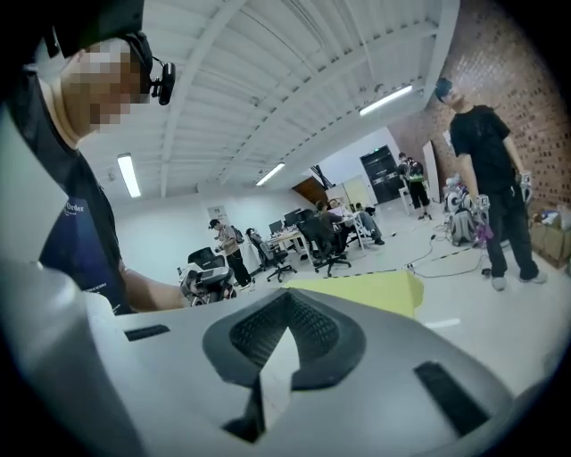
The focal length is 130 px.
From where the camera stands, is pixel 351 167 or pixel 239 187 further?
pixel 351 167

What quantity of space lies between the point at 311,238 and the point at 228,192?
3.08m

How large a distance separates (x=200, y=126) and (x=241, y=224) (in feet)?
9.01

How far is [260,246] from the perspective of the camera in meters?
2.70

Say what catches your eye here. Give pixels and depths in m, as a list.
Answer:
- table (376, 290): 0.396 m

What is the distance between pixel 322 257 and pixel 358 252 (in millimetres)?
942

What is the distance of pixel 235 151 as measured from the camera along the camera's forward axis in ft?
8.78

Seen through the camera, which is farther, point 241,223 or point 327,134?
point 241,223

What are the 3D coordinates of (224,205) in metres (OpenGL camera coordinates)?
(-1.812, 0.570, -3.668)

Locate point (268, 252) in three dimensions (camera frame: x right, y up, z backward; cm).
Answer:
(-38.2, -53.9, -266.7)

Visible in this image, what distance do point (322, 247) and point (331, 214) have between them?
0.58 metres

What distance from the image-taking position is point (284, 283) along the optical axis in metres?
2.44

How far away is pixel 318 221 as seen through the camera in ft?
6.60

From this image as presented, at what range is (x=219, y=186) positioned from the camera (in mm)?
3718

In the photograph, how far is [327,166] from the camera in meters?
6.13

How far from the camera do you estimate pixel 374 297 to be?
14.49 inches

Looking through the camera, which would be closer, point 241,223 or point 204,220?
point 204,220

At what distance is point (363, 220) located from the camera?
2.39 metres
